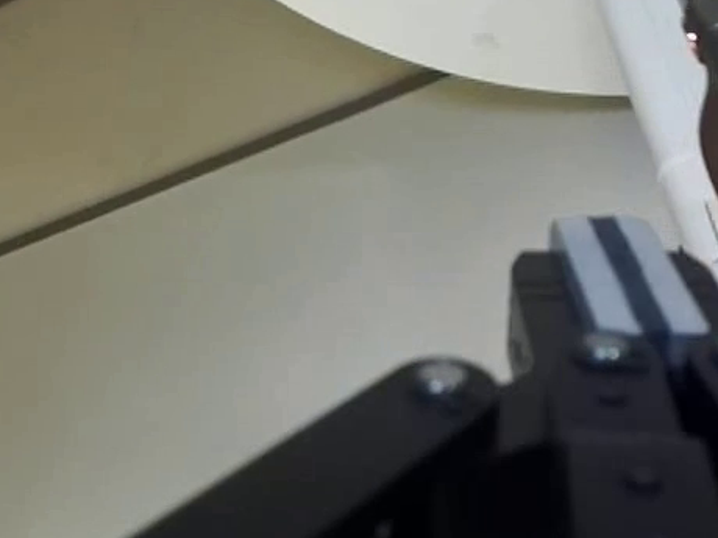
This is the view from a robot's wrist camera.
- the point at (88, 523) to the point at (675, 159) depth separation (centimeters): 50.0
- the point at (650, 212) distance from the point at (675, 159) (centimeters): 38.0
- the point at (367, 183) camera distance (centimeters): 108.0
- camera range to the point at (72, 431) (centimeters): 110.4
- the point at (650, 212)/the point at (27, 460) farther from lens: point at (27, 460)
- the point at (88, 523) to the point at (27, 460) dist (centimeters): 11.6
